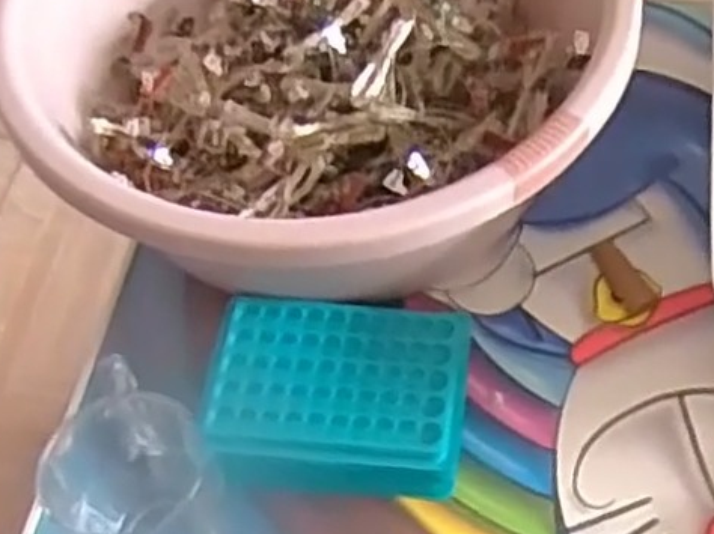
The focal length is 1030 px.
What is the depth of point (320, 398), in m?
0.521
